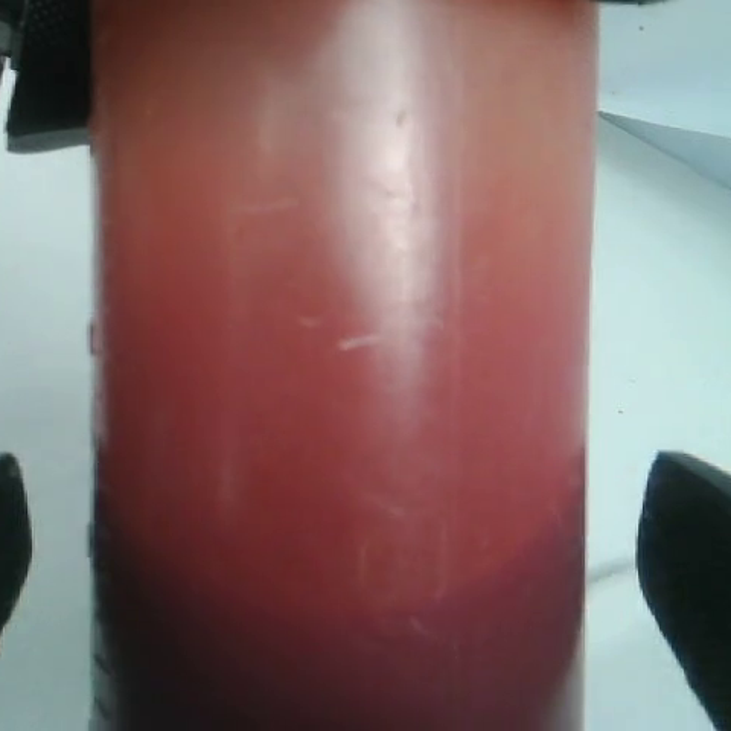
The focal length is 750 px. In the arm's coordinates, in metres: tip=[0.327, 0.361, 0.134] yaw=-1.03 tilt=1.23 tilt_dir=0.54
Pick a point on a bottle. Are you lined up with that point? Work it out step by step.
Bottle: pixel (344, 351)
Spot straight below the gripper: (330, 545)
Offset right in the image ~ 0.000 m
Offset up in the image ~ -0.010 m (measured in the arm's xy plane; from this camera angle, the point appears above the landing spot)
Image right, in the arm's axes = (cos(yaw), sin(yaw)) = (cos(-1.03), sin(-1.03)) = (0.515, -0.857)
Image up, in the arm's axes = (-sin(yaw), cos(yaw)) = (0.857, 0.515)
Move = offset right * image right + offset up * image up = 0.000 * (0.515, -0.857) + (-0.010) * (0.857, 0.515) = (-0.009, -0.005) m
Target = tip + move = (0.327, 0.361) + (-0.009, -0.005) = (0.318, 0.356) m
Length of the move = sqrt((-0.009)**2 + (-0.005)**2) = 0.010 m
Lined up (within 0.02 m)? 0.010 < 0.02, so yes
